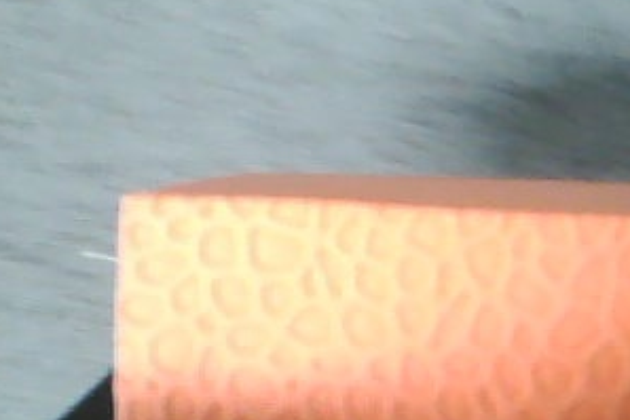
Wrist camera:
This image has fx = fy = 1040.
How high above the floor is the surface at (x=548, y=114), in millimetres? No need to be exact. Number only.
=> 0
